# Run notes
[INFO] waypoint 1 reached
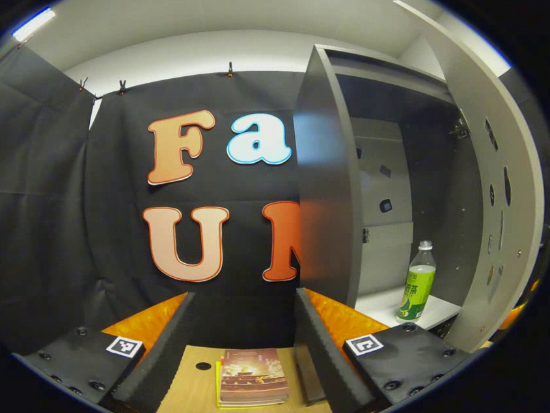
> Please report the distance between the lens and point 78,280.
18 inches.
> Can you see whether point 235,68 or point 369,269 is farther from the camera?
Point 235,68.
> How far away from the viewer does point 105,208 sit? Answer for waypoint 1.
23 inches.
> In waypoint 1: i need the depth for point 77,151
20 inches.
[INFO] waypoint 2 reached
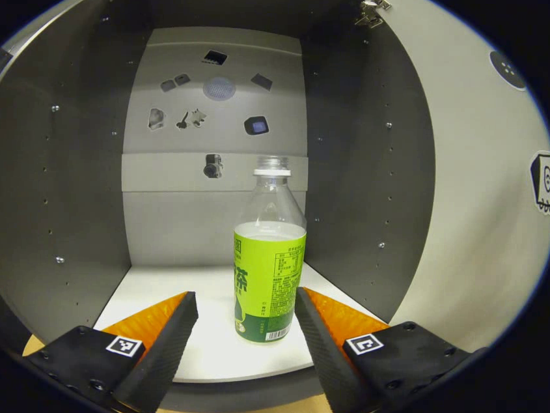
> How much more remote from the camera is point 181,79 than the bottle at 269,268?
5 inches.
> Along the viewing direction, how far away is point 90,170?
7 inches.
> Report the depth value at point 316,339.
4 inches.
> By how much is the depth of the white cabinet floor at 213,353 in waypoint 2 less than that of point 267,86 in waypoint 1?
22 inches.
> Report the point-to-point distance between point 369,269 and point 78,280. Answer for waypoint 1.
39 inches.
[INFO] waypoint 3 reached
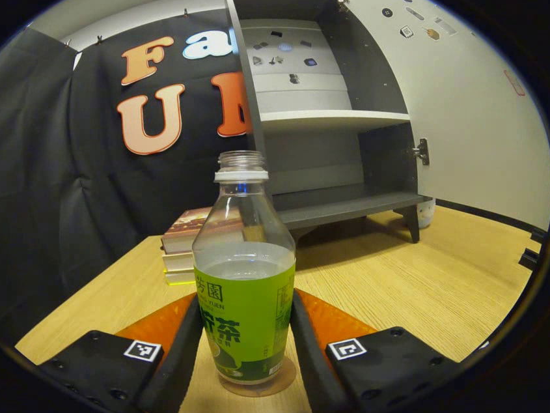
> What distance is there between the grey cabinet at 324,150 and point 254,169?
20 inches.
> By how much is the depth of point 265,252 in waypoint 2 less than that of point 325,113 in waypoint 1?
5 inches.
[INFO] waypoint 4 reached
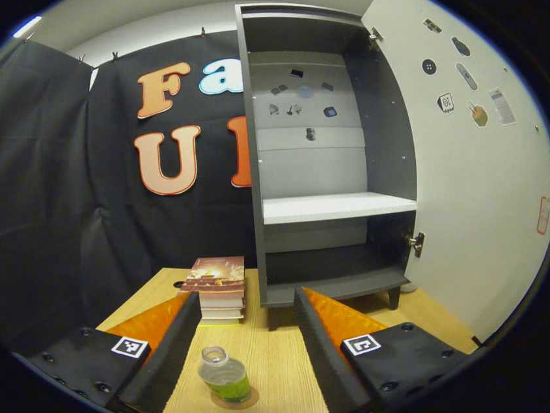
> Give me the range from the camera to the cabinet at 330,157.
25 inches.
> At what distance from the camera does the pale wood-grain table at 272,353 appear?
14 inches.
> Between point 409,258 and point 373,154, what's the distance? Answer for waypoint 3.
13 inches.
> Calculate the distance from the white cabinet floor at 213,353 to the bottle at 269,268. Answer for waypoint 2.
5 inches.
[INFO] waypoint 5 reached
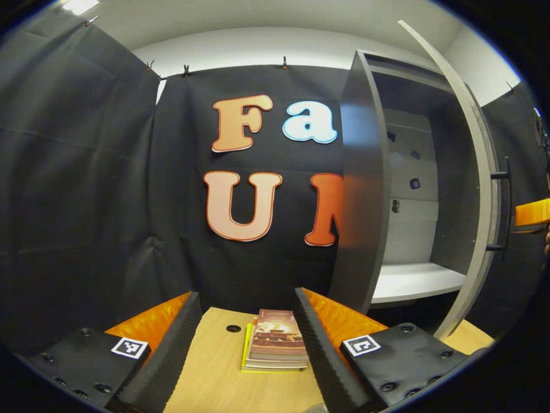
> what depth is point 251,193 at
31 inches.
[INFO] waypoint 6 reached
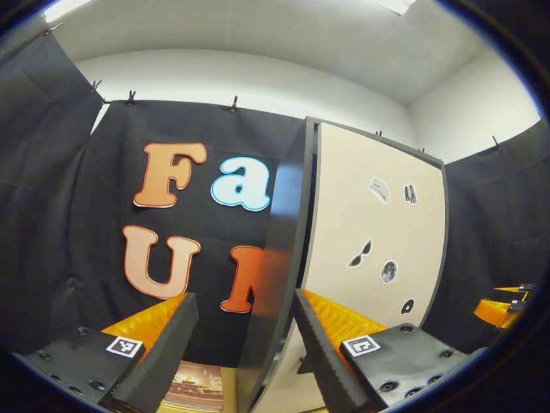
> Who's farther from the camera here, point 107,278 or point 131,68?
Point 131,68.
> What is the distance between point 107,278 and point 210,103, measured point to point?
40 inches.
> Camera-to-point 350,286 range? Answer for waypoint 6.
11 inches.
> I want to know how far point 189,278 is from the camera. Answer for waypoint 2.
12 inches.
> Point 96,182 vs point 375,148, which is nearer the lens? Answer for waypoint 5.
Point 375,148.
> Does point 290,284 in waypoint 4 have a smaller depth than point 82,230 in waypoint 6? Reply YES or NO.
YES.
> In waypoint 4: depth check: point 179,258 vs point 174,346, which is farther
Point 179,258.
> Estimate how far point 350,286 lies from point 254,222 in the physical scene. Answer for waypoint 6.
19 inches.
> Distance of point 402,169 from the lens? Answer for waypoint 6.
14 inches.
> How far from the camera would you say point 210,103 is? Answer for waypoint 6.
33 inches.
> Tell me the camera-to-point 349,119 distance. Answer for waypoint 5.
22 inches.
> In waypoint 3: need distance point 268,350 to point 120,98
40 inches.
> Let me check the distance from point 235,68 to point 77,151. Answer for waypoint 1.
33 inches.
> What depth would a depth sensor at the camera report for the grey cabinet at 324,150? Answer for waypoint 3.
23 inches.
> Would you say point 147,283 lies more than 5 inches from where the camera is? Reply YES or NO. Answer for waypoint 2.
YES.
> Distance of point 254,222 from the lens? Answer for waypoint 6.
28 inches.
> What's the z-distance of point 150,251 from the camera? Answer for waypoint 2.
13 inches.
